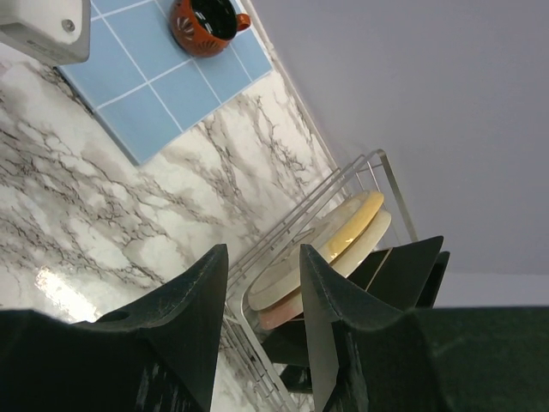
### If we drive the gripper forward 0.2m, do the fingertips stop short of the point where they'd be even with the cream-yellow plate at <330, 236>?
no

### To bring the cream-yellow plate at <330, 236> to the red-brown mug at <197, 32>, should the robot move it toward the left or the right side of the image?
left

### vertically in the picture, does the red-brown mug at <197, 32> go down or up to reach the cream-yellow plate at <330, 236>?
down

